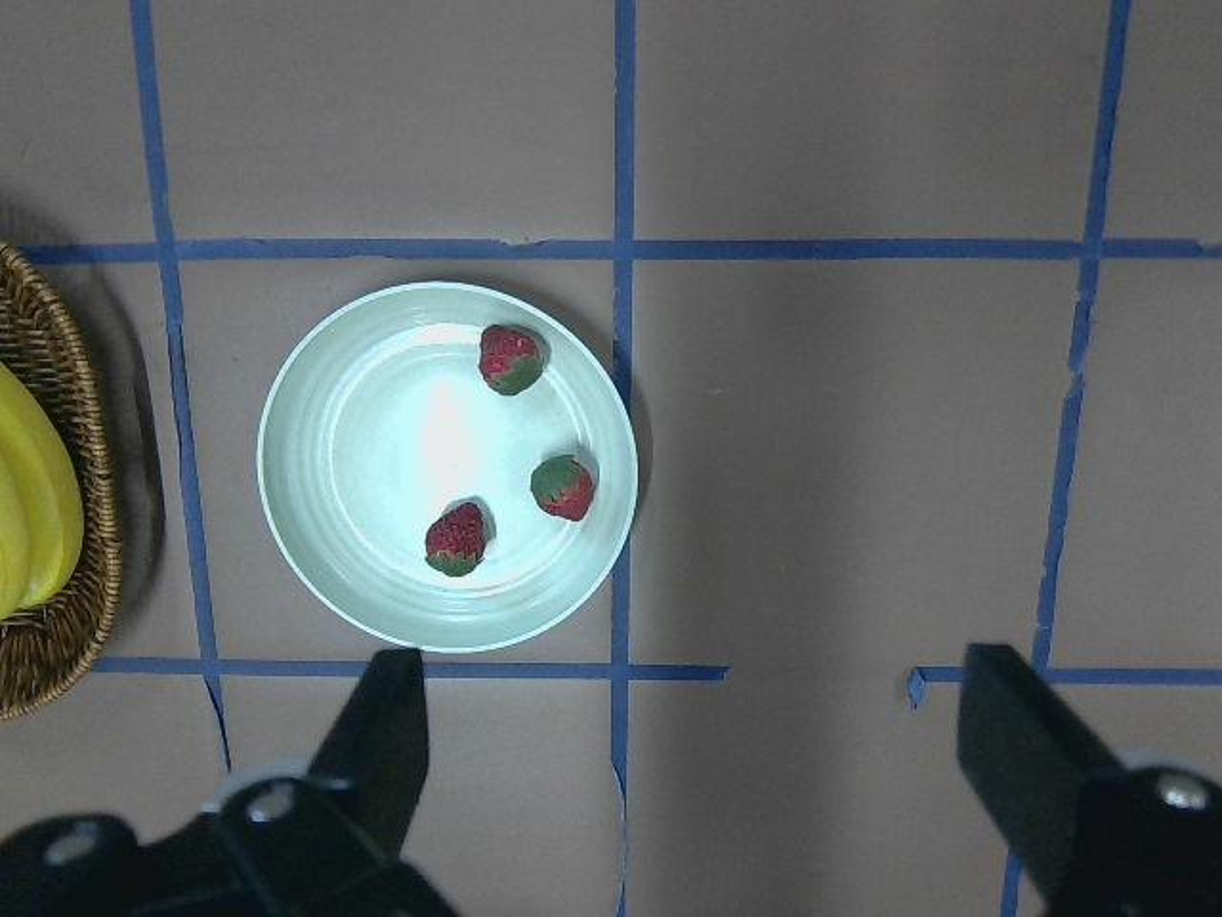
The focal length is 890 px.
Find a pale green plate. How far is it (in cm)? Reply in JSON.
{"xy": [384, 428], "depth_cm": 47.1}
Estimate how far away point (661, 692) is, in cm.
51.3
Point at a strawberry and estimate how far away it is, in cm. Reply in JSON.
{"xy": [562, 486], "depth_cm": 45.2}
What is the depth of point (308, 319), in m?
0.465
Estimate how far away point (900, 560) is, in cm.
49.2
